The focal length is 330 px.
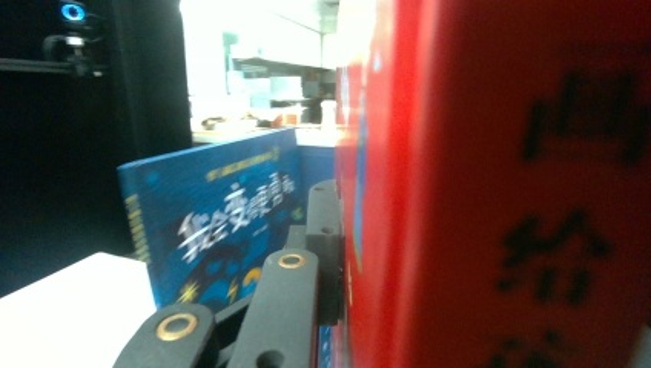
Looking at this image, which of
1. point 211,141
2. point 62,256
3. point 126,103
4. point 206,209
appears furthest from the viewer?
point 211,141

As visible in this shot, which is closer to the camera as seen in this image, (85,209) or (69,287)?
(69,287)

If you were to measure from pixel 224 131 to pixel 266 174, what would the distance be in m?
1.62

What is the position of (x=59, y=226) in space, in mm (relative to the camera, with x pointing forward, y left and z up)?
(1259, 1011, -161)

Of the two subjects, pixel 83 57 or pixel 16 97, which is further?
pixel 83 57

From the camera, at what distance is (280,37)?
3.87 metres

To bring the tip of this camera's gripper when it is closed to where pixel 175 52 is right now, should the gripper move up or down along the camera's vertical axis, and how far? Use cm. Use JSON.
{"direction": "up", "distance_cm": 56.8}

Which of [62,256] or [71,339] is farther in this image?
[62,256]

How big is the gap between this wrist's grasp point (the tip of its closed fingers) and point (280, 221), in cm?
25.4

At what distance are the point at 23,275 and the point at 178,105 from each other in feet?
2.76

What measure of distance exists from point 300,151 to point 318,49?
407.2 centimetres

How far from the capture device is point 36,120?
3.878 feet

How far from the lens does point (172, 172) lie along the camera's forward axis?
221mm

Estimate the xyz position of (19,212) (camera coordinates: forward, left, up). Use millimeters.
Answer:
(1132, 1045, -97)

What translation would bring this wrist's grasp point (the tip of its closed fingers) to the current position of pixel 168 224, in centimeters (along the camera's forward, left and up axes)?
(10.9, 11.3, -2.0)

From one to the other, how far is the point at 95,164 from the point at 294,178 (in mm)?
1382

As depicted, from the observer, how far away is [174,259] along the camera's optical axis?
0.23 metres

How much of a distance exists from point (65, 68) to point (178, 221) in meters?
1.42

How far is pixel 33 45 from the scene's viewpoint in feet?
3.83

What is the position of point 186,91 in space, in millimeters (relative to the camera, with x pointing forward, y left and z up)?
(1469, 611, 410)

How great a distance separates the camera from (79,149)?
1.33 m

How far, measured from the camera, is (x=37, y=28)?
3.867ft

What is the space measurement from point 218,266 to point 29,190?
130.6cm

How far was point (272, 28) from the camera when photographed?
3803mm

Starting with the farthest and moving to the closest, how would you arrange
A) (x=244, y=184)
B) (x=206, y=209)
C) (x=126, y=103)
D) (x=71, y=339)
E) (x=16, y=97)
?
1. (x=126, y=103)
2. (x=16, y=97)
3. (x=71, y=339)
4. (x=244, y=184)
5. (x=206, y=209)

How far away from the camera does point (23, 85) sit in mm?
1146
